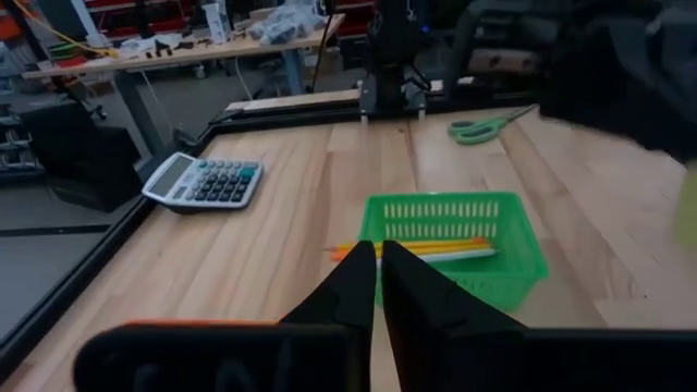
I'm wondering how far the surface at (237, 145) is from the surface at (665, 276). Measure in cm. About 63.7 cm.
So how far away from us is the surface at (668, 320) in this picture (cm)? Somewhere near 28.1 cm.
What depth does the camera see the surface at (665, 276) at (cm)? Somewhere near 31.5 cm.
